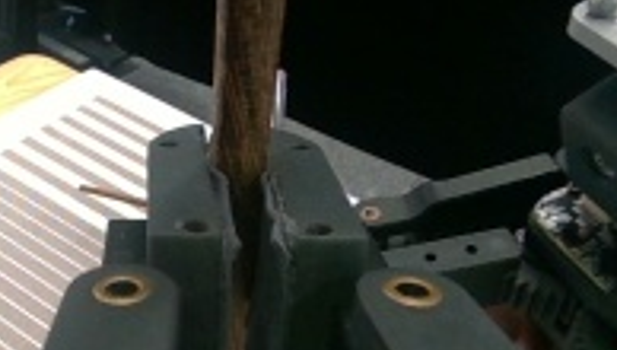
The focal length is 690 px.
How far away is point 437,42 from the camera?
1288mm

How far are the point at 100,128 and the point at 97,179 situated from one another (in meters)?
0.067

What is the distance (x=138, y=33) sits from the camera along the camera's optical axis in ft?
5.415

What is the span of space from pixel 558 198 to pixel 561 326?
32mm

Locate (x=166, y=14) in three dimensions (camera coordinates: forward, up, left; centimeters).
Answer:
(157.2, 37.1, 32.9)

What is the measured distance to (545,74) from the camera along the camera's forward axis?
1236mm

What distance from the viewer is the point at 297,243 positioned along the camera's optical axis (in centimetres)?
8.3

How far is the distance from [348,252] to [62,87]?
55.1 cm

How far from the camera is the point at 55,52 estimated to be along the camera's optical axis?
1795 mm

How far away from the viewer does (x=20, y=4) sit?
157.7cm

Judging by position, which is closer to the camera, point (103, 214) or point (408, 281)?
point (408, 281)

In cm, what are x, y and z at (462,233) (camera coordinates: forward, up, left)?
(19.8, -1.6, -4.1)

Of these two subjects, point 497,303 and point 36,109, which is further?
point 36,109

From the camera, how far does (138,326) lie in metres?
0.067

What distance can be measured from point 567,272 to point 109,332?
0.135m

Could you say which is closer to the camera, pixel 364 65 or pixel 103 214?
pixel 103 214

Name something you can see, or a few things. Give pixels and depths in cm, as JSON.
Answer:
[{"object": "chopstick", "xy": [256, 7], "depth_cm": 8.5}]

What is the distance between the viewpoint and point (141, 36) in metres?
1.651
